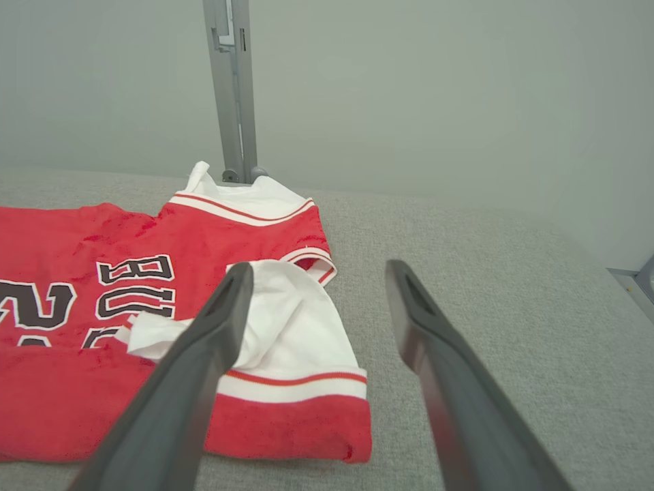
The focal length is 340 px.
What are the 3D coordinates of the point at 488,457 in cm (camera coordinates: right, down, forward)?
(2.7, 3.5, 5.7)

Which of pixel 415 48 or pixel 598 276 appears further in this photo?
pixel 415 48

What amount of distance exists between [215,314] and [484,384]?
6.2cm

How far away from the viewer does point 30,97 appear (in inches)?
25.87

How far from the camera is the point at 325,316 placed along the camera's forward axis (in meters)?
0.212

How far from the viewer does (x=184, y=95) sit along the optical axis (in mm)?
643

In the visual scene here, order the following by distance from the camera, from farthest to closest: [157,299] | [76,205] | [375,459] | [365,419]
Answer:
[76,205] → [157,299] → [375,459] → [365,419]

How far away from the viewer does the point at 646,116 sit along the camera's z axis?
0.625 meters

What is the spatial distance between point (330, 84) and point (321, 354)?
1.854ft

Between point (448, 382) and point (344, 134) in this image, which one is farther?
point (344, 134)

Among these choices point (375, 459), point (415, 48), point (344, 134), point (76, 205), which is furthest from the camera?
point (344, 134)

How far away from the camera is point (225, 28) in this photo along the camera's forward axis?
1.889ft

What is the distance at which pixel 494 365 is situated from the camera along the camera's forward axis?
246 mm

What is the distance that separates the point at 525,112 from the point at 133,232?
0.684 meters

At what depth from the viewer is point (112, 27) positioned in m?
0.575

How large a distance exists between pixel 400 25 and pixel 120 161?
0.644 meters

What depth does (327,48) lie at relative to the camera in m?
0.591

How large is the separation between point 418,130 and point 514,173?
22.2 cm

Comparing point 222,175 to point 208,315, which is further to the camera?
point 222,175

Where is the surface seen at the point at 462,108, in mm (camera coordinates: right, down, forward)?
(254, -257, 639)

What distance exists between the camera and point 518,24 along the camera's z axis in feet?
1.824

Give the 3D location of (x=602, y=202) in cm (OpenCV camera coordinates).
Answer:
(58.9, -9.1, 73.7)

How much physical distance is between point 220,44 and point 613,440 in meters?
0.719
